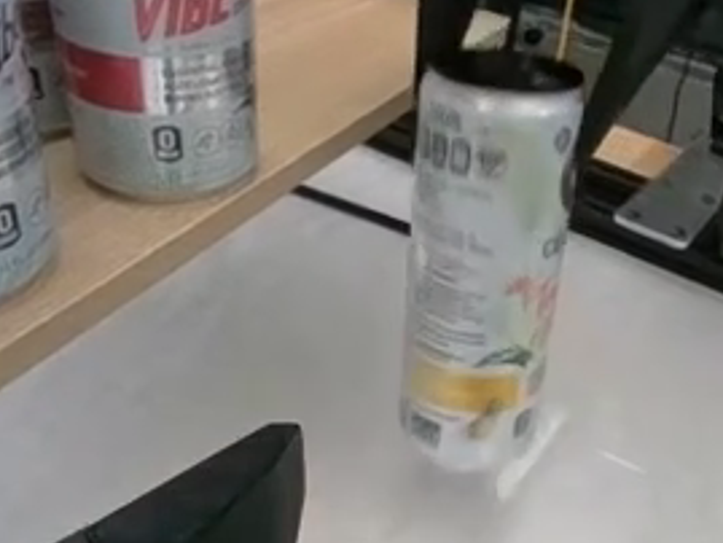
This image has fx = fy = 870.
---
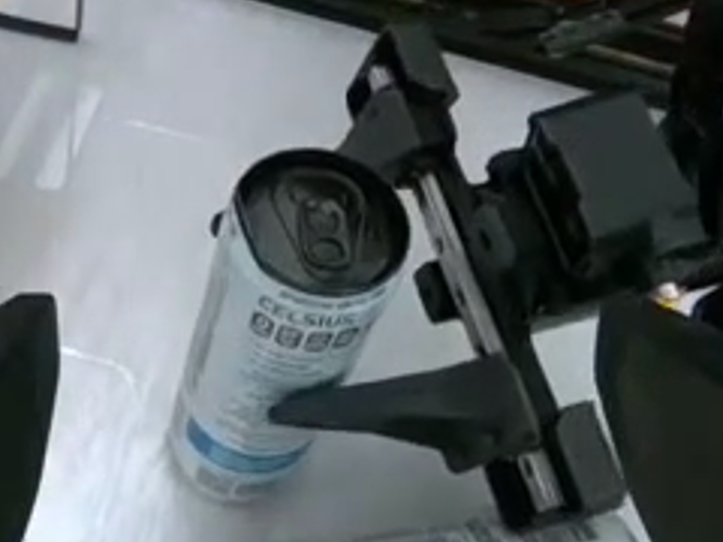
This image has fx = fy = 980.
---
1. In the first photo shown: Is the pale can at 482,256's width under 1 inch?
No.
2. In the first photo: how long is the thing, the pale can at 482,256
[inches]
The estimate for the length of the pale can at 482,256 is 6.3 inches.
